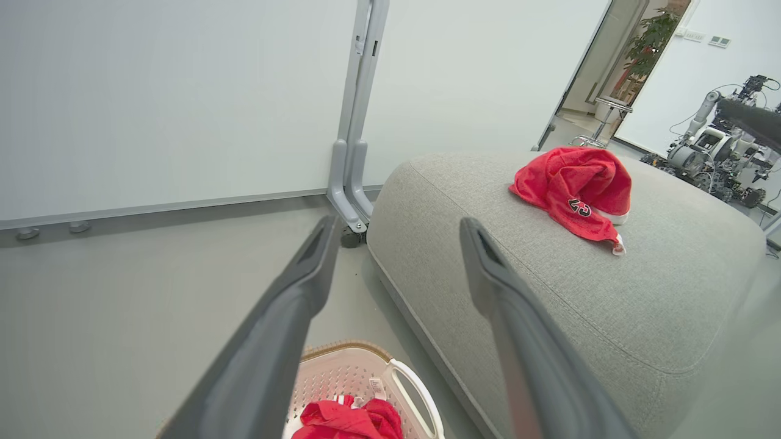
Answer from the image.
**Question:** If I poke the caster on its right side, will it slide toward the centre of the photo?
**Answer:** no

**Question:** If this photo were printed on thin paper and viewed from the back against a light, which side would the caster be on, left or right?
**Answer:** right

